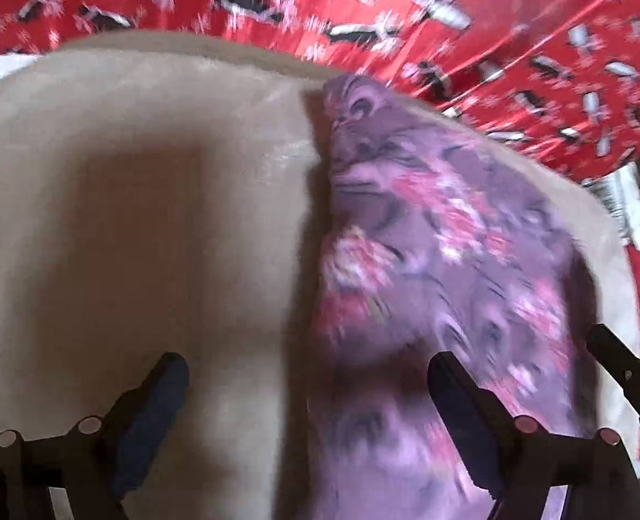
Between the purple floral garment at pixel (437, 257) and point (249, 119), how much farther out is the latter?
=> 3.9 centimetres
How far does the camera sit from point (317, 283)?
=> 15.1 centimetres
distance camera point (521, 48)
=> 20.6 centimetres
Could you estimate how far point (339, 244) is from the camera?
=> 13.0 centimetres
